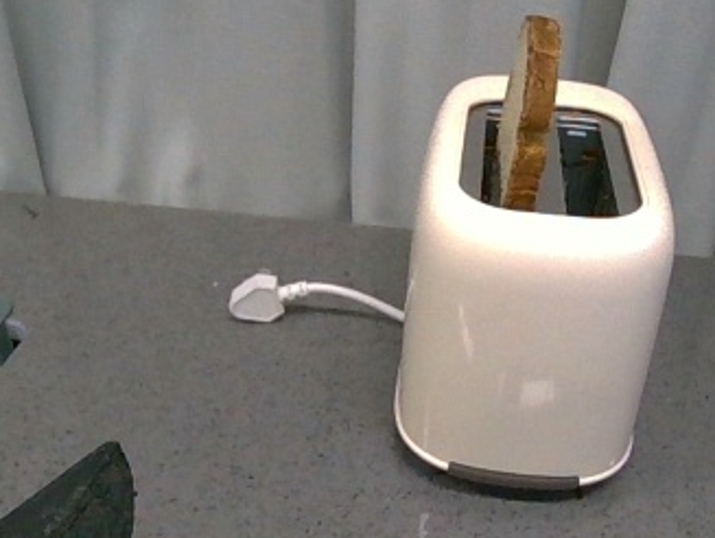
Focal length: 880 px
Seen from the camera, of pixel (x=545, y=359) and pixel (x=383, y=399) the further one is pixel (x=383, y=399).
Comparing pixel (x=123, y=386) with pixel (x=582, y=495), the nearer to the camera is pixel (x=582, y=495).
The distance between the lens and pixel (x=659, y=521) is 46.4 centimeters.
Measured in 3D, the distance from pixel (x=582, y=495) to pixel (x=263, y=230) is 37.0 centimeters.
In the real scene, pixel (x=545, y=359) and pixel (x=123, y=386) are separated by 28.0 centimeters, point to point.
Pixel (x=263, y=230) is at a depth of 74.4 centimeters.
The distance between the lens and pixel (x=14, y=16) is 71.4 centimeters.
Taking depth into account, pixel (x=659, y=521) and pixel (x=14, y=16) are 60.6 centimeters apart.
